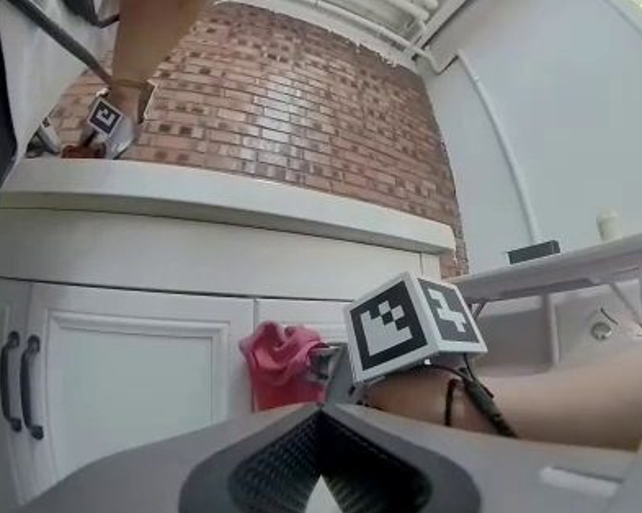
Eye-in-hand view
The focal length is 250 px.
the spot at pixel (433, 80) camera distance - 1530 millimeters
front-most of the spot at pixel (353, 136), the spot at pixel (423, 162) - the spot at pixel (353, 136)
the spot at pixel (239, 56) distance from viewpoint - 991 millimeters
